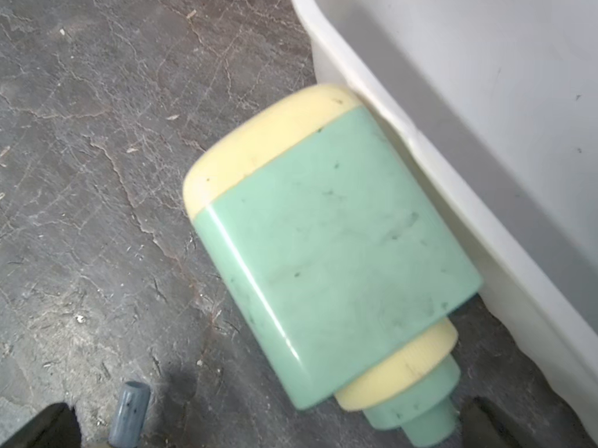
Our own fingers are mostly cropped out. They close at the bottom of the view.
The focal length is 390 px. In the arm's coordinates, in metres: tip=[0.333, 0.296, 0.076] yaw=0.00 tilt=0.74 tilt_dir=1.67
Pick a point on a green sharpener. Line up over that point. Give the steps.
Green sharpener: pixel (332, 248)
Spot straight below the gripper: (280, 392)
Error right in the picture ~ 0.016 m
Error up in the picture ~ 0.040 m
Picture right, in the arm's axes = (cos(yaw), sin(yaw)) = (cos(0.00), sin(0.00)) = (1.000, 0.000)
Picture up, in the arm's axes = (-sin(yaw), cos(yaw)) = (0.000, 1.000)
Move = error right * picture right + error up * picture up = 0.016 * (1.000, 0.000) + 0.040 * (0.000, 1.000) = (0.016, 0.040) m
New position = tip + move = (0.333, 0.296) + (0.016, 0.040) = (0.349, 0.336) m
Length of the move = sqrt(0.016**2 + 0.040**2) = 0.043 m
Lined up before the move (within 0.02 m)? 0.043 >= 0.02, so no
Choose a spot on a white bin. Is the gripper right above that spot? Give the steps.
White bin: pixel (559, 85)
Spot straight below the gripper: (280, 392)
Error right in the picture ~ 0.124 m
Error up in the picture ~ 0.121 m
Picture right, in the arm's axes = (cos(yaw), sin(yaw)) = (cos(0.00), sin(0.00)) = (1.000, 0.000)
Picture up, in the arm's axes = (-sin(yaw), cos(yaw)) = (0.000, 1.000)
Move = error right * picture right + error up * picture up = 0.124 * (1.000, 0.000) + 0.121 * (0.000, 1.000) = (0.124, 0.121) m
New position = tip + move = (0.333, 0.296) + (0.124, 0.121) = (0.457, 0.417) m
Length of the move = sqrt(0.124**2 + 0.121**2) = 0.173 m
Lined up (within 0.02 m)? 0.173 >= 0.02, so no
